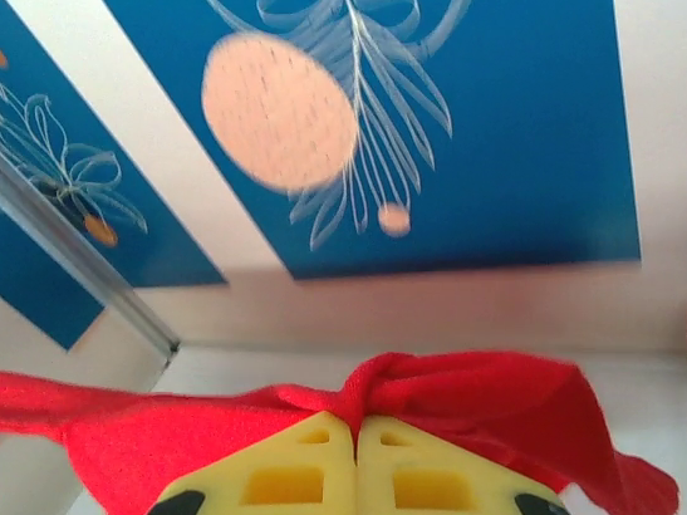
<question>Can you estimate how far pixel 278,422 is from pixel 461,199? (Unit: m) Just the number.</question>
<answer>0.396</answer>
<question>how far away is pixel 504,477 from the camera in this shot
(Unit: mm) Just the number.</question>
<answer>67</answer>
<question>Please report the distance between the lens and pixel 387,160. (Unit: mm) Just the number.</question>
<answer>480</answer>
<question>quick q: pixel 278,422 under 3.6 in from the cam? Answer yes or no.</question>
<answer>no</answer>
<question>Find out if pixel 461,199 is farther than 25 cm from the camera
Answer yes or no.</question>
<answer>yes</answer>
